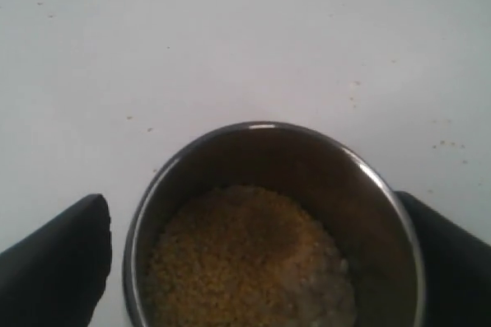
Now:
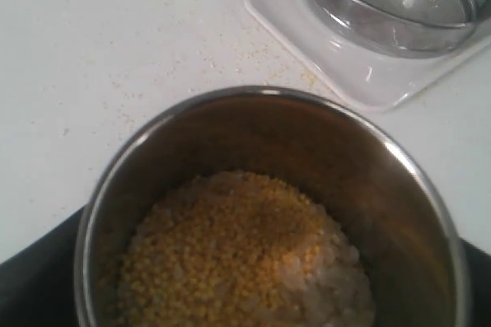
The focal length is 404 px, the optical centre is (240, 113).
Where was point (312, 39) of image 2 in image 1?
out of view
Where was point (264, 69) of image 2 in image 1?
out of view
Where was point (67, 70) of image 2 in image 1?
out of view
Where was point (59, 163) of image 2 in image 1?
out of view
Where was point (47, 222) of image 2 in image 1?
out of view
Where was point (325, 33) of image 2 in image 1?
out of view
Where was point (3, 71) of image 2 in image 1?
out of view
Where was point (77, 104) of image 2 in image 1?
out of view
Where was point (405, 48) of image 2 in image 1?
out of view
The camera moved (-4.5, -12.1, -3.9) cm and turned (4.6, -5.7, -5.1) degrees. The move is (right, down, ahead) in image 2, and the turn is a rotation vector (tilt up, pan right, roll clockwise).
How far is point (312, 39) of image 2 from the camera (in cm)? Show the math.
Same point in image 1: out of view, so can't triangulate
Depth by eye ≈ 40.9 cm
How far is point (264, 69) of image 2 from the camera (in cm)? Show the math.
Same point in image 1: out of view, so can't triangulate
Depth by eye ≈ 37.9 cm
